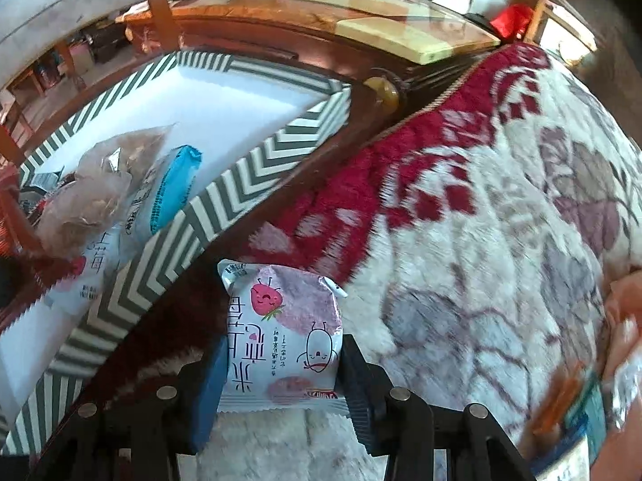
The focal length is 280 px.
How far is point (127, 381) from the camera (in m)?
0.139
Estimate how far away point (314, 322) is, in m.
0.108
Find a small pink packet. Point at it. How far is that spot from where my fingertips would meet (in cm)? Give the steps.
Where the fingertips would meet: pixel (283, 353), depth ≈ 12.9 cm
Small pink packet: pixel (283, 314), depth ≈ 11.1 cm
Forward = object depth − fingertip depth = 11.1 − 12.9 = -1.8 cm
Right of the fingertips ≈ 0.0 cm
Down from the fingertips ≈ -2.2 cm
Straight-line distance = √(forward² + right² + down²) = √((-1.8)² + 0.0² + (-2.2)²) = 2.8 cm
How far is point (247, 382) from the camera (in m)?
0.106
